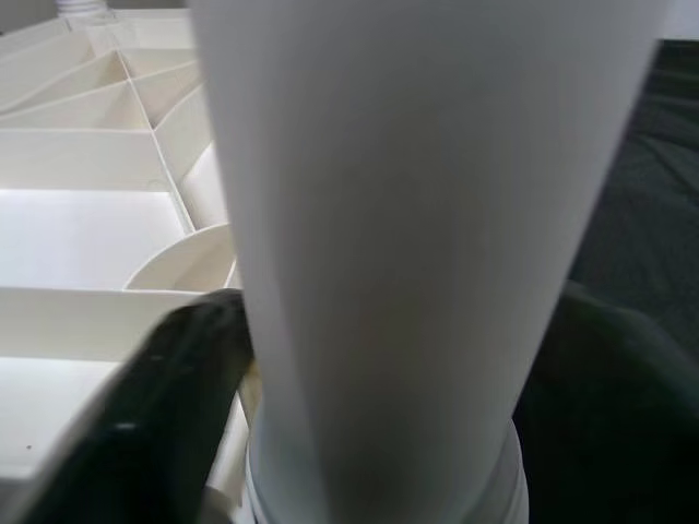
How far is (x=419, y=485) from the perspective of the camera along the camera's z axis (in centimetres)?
6.4

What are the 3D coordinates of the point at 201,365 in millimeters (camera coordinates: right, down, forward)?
(-22, 16, 66)

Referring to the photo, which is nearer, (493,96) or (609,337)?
(493,96)

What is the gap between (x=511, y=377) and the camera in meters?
0.063

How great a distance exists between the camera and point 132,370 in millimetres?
62

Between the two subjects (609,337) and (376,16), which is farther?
(609,337)

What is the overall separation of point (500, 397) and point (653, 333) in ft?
0.078

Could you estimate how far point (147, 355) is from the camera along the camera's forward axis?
0.210ft

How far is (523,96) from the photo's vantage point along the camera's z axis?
4.0 cm

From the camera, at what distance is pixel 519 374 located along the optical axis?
0.065 metres

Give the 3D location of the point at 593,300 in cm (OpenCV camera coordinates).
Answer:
(3.8, 0.7, 6.9)

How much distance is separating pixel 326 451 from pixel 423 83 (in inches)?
1.99

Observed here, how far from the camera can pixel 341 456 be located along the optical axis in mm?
62

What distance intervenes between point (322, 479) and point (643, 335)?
0.051 meters

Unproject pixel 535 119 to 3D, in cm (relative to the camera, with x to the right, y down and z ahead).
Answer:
(1.8, -1.3, 4.2)

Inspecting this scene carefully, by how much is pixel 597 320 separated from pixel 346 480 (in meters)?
0.044

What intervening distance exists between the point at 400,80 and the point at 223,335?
5.1 centimetres

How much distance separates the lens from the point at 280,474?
2.94 inches

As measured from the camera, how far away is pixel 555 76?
0.040 m

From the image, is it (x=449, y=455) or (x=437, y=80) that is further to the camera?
(x=449, y=455)
